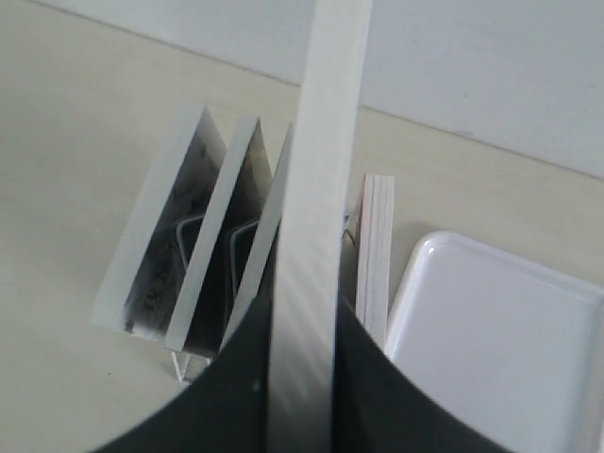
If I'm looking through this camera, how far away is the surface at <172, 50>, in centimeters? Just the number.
58.3

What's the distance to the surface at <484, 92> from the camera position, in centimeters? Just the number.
42.9

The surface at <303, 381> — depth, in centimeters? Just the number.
8.1

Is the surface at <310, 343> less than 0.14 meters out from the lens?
Yep.

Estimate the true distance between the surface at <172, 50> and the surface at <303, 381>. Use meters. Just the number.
0.573

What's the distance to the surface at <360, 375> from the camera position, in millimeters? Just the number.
81

